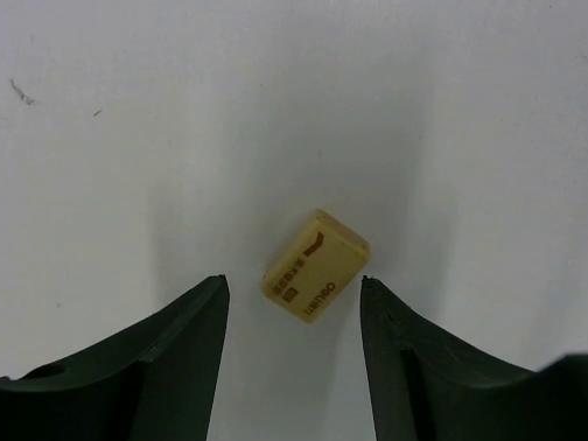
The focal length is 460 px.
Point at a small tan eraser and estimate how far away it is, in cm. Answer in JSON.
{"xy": [315, 266], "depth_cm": 14.5}
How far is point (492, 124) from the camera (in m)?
0.135
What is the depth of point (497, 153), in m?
0.138
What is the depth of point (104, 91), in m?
0.139
